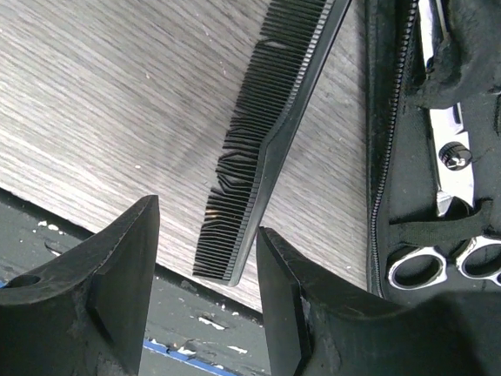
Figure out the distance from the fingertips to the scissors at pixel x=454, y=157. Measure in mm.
93
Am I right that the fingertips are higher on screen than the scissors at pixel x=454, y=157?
no
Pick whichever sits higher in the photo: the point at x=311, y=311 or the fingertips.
the fingertips
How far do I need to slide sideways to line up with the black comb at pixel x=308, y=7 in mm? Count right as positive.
32
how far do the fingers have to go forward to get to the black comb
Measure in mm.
33
